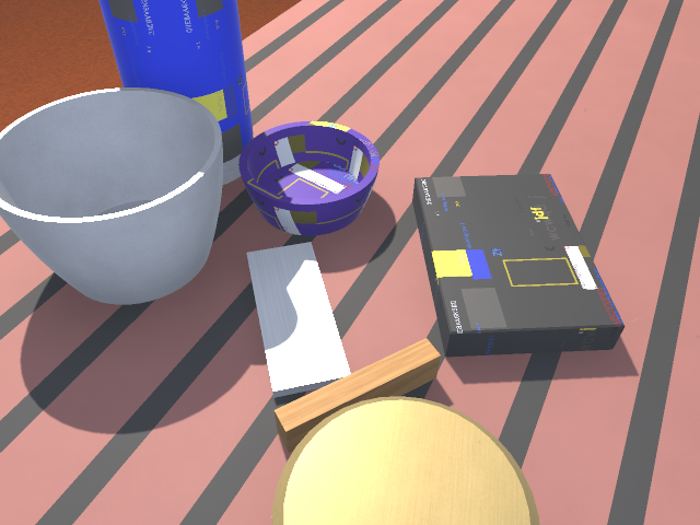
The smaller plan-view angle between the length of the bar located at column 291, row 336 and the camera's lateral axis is 76°.
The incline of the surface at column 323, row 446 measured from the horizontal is 0°.
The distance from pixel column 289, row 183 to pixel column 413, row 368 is 148 millimetres.
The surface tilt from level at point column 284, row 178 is 0°.
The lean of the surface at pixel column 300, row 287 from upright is 90°.
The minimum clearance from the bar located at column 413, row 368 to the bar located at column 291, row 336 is 6 millimetres.
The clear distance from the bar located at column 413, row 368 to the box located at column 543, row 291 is 10 millimetres.
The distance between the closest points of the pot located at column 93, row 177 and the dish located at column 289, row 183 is 14 millimetres.
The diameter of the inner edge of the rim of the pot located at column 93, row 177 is 98 millimetres.
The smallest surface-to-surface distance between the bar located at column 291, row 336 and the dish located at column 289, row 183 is 8 millimetres.
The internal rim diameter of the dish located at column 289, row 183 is 68 millimetres.
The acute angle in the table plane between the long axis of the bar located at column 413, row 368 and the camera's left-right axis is 30°.
